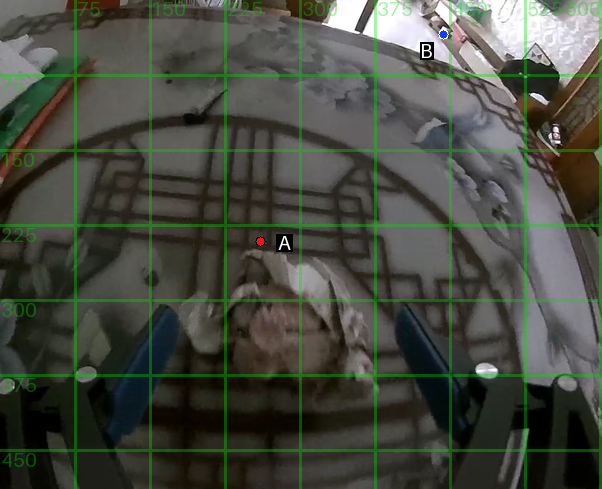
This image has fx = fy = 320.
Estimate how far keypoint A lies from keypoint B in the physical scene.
around 359.8 cm

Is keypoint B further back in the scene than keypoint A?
yes

